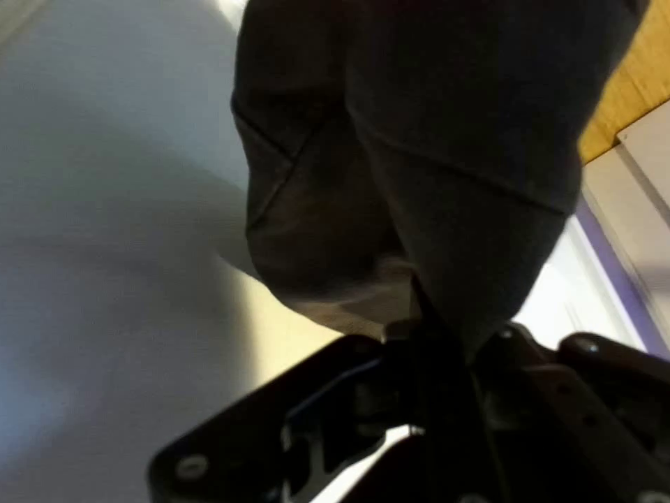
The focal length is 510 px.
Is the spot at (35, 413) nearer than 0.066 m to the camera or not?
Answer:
No.
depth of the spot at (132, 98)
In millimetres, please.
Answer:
259 mm.
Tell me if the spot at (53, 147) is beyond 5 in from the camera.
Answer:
Yes.
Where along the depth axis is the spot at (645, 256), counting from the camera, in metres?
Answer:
1.381 m.
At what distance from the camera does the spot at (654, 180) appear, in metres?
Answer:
1.470 m.
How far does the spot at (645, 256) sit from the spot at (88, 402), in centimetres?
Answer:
152.7 cm.
